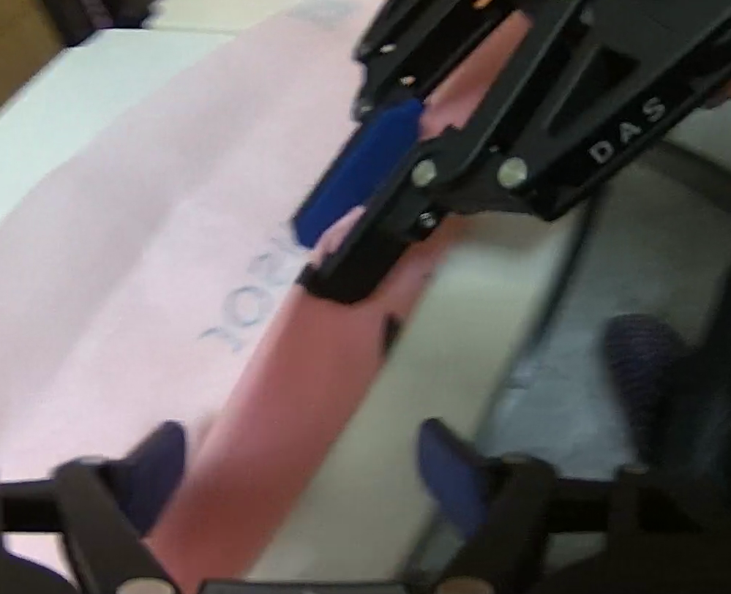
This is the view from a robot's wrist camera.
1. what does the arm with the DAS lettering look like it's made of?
It looks like black metal or hard plastic.
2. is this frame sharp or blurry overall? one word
Blurry
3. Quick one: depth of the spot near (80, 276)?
0.217 metres
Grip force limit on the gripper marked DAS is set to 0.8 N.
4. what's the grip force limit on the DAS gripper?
The grip force limit is set to 0.8 N.
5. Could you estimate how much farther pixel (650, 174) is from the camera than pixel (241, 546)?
0.636 metres
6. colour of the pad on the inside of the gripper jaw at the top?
dark blue
